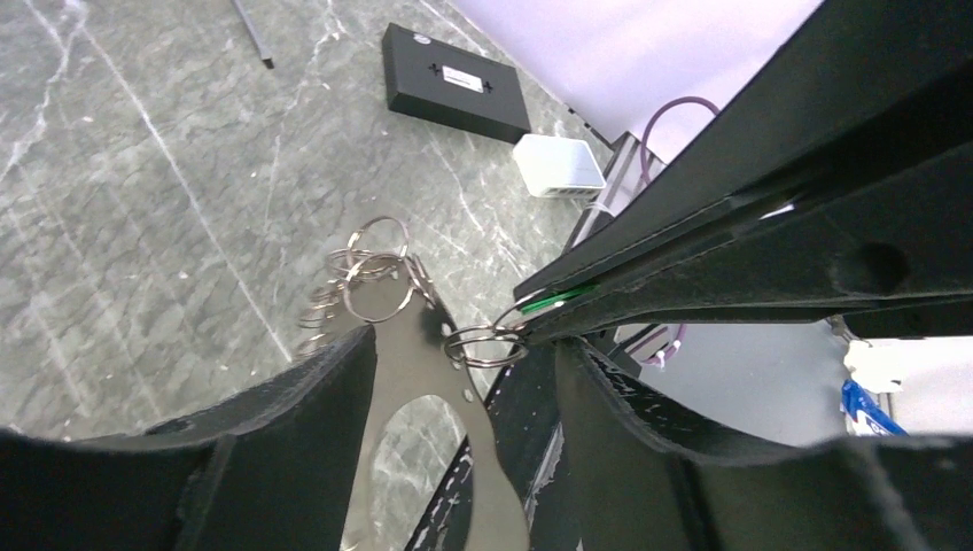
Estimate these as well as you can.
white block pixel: (559, 165)
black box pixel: (457, 83)
